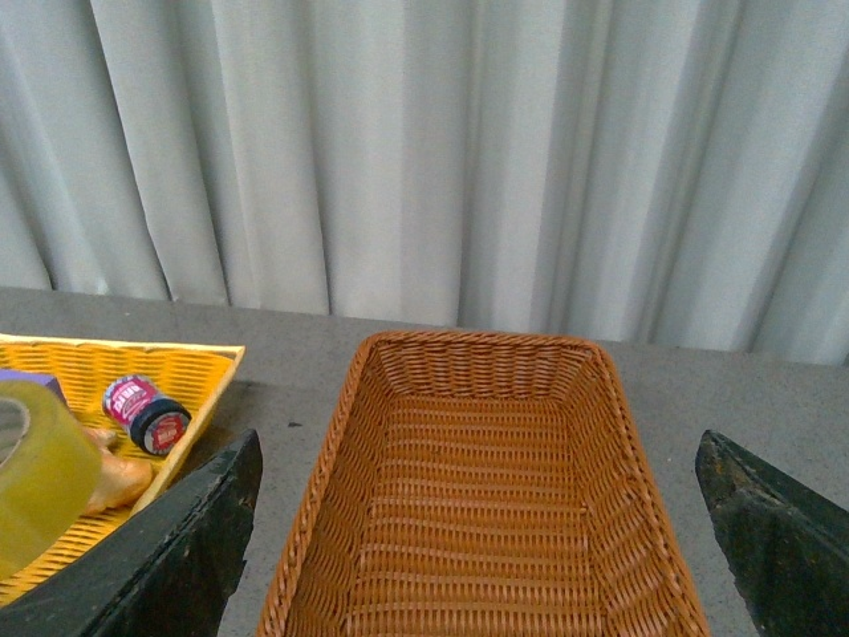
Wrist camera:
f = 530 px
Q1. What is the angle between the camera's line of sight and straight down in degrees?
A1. 60 degrees

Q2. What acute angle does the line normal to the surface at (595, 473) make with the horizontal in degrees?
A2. 26 degrees

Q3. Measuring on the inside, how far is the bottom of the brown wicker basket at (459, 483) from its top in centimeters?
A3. 5.7 cm

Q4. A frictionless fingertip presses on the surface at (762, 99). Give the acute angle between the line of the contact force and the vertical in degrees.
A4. 90 degrees

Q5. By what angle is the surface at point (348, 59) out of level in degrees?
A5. 88 degrees

